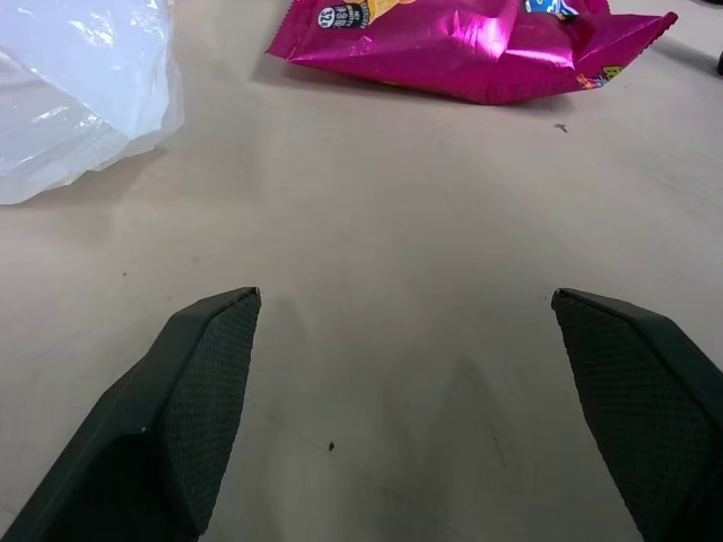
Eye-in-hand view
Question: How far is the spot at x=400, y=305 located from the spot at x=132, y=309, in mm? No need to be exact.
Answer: 71mm

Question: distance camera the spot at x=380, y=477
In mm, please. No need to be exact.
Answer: 95mm

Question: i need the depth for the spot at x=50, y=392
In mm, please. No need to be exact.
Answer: 97mm

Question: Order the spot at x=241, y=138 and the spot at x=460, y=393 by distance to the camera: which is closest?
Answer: the spot at x=460, y=393

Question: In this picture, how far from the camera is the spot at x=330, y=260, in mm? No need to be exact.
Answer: 136mm

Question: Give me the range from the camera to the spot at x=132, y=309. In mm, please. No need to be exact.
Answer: 114mm

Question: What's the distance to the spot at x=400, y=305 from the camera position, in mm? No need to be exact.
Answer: 125mm

